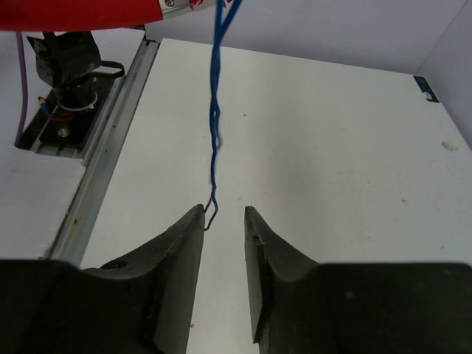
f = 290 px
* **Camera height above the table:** 37.9cm
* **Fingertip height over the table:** 25.0cm
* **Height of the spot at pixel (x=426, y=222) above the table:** 0.0cm
